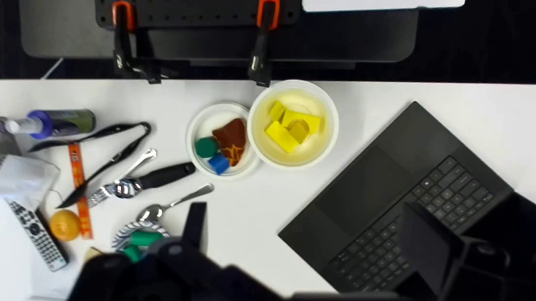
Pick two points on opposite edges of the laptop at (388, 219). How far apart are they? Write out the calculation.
Real span ≈ 34.4 cm
Opposite edges: (326, 280), (465, 145)
Apparent span = sqrt((465 - 326)^2 + (280 - 145)^2) = 194 px
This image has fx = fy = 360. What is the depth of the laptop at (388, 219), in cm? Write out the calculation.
Depth = focal length * real span / apparent span = 360 * 34.4 / 194 = 63.8 cm
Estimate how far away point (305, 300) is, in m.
0.097
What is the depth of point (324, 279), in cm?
70.2
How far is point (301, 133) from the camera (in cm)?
62.8
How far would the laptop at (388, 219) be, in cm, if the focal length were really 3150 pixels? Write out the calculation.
Depth = focal length * real span / apparent span = 3150 * 34.4 / 194 = 558.6 cm
